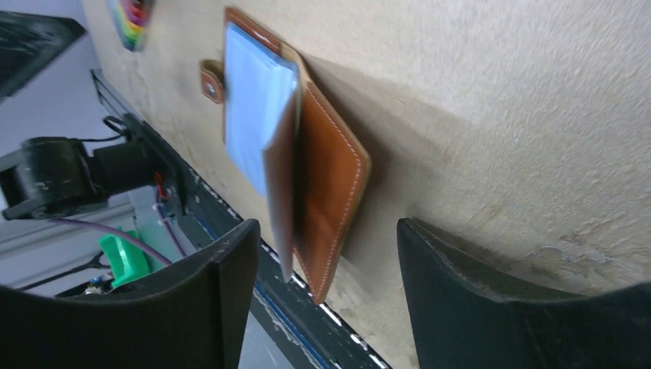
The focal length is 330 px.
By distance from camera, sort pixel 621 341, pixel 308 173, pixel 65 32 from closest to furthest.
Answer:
pixel 621 341, pixel 308 173, pixel 65 32

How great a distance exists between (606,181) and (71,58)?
755 millimetres

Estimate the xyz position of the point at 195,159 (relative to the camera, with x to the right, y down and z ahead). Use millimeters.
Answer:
(-144, -32, 351)

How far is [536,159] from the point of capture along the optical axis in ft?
0.342

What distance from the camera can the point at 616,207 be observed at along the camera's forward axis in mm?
93

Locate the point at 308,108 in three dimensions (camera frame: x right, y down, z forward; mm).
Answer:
(-10, -38, 153)

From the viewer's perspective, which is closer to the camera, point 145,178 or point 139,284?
point 139,284

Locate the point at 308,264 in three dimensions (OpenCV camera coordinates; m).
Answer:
(-0.013, 0.041, 0.186)

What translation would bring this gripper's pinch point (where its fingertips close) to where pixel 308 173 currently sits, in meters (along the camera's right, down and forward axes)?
(-0.009, -0.023, 0.013)

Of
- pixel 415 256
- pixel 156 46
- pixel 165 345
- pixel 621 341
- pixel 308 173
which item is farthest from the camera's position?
pixel 156 46

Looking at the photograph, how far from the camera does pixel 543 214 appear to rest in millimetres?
108

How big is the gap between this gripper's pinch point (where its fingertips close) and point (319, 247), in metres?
0.024

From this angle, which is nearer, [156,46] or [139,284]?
[139,284]

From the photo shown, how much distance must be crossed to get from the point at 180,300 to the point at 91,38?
2.291 feet

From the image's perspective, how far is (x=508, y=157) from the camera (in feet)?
0.362

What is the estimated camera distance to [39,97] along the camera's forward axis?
57.3cm

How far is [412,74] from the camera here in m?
0.127

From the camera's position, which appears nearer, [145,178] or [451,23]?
[451,23]

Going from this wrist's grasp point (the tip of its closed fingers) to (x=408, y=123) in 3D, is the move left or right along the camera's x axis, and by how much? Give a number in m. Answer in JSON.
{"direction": "right", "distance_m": 0.033}

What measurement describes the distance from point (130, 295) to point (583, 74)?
0.397ft

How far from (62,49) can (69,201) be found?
0.233 m

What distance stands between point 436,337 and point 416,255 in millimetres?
29

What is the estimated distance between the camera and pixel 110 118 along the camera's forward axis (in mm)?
462

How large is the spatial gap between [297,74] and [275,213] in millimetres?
68

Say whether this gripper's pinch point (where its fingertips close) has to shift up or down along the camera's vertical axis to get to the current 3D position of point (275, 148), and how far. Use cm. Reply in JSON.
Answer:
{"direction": "up", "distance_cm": 3.3}

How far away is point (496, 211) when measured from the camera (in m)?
0.120

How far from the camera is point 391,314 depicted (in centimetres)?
18.8
